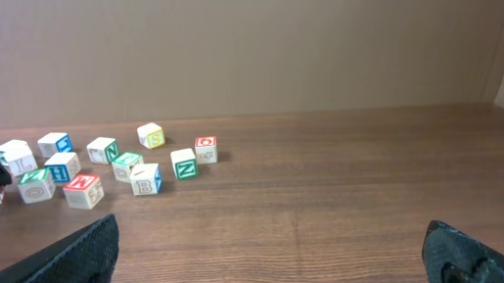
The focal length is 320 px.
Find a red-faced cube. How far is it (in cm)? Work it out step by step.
Pixel: (83, 192)
Edges: (83, 174), (83, 209)
Size in pixels = 209 - 174 = 35 px
True size ≈ 4.2 cm
Distance = focal length × true size / size in pixels = 320 × 4.2 / 35 = 38.4 cm
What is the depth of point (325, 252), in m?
0.325
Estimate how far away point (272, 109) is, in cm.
63.8
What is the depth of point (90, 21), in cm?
53.6
